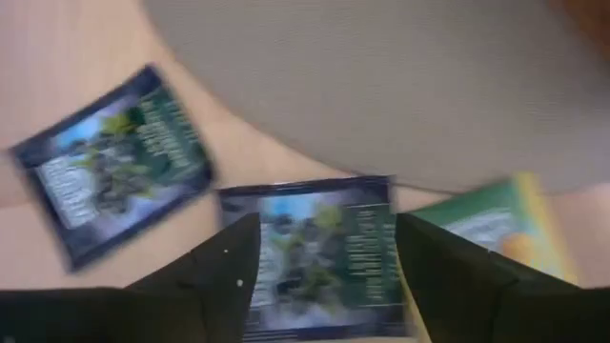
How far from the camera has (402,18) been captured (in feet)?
0.49

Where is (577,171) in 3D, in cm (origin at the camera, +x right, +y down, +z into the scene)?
(12.2, -0.1, 13.6)

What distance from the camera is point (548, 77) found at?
14.3 centimetres

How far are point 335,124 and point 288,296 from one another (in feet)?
0.26

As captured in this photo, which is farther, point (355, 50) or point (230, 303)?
point (355, 50)

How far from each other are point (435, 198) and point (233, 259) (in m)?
0.10

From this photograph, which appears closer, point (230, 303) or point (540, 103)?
point (230, 303)

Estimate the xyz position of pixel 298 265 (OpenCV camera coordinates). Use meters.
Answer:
(-0.002, 0.038, 0.130)

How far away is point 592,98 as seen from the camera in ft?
0.46

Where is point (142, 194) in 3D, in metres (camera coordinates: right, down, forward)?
(-0.070, 0.009, 0.134)

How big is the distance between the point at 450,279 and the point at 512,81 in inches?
4.54

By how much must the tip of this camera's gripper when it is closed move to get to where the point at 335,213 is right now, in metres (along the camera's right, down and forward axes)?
(0.003, -0.001, 0.024)

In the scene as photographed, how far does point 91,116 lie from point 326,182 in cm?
11.3

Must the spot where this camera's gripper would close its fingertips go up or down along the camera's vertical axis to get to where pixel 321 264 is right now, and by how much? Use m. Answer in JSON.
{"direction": "down", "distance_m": 0.019}

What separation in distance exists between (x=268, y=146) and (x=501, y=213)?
0.345ft

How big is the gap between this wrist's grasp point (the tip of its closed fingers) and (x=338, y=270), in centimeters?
3.0

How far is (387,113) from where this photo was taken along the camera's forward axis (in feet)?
0.47

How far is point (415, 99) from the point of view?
0.14 metres

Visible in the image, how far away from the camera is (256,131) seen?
0.466 feet

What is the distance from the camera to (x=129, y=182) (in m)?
0.14

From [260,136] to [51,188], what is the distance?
0.310 feet

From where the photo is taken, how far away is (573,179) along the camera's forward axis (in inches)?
5.33

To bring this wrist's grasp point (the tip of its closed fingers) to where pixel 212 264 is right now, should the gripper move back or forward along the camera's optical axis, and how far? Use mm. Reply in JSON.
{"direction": "back", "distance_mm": 42}

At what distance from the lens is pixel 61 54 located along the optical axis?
150mm

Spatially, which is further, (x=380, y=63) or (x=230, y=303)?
(x=380, y=63)
